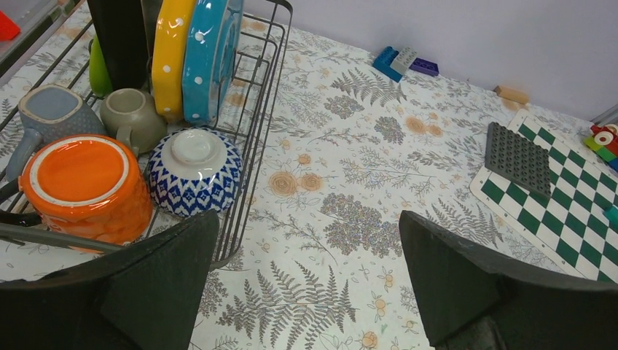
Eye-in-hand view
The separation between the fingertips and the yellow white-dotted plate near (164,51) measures 25 centimeters.
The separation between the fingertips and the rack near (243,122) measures 35 centimeters.
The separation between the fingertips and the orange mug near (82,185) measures 22 centimeters.
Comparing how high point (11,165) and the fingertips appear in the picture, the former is higher.
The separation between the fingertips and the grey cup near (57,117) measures 27 centimeters.
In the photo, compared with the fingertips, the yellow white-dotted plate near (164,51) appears higher.
